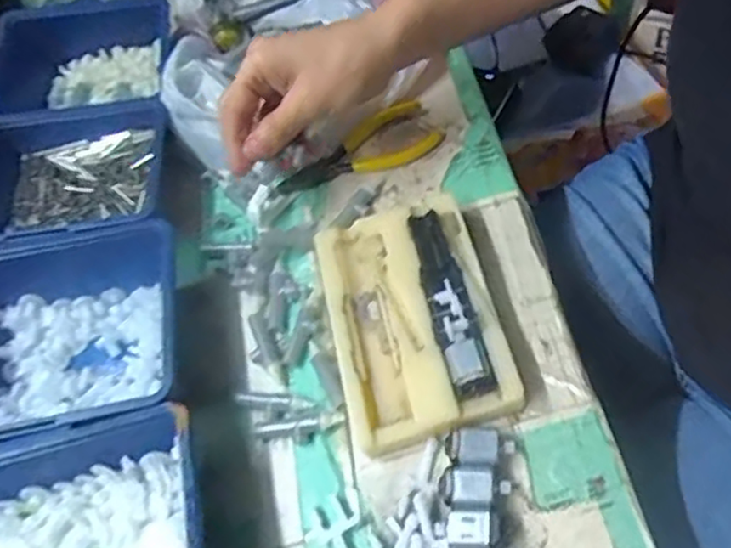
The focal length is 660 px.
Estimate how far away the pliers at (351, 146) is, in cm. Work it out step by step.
Edges: (276, 188), (423, 109)
Actual size parallel to the image plane ≈ 11.5 cm
Apparent size = √((423 − 276)² + (188 − 109)²) = 167 px
Depth = focal length × actual size / apparent size = 660 × 11.5 / 167 = 45.4 cm
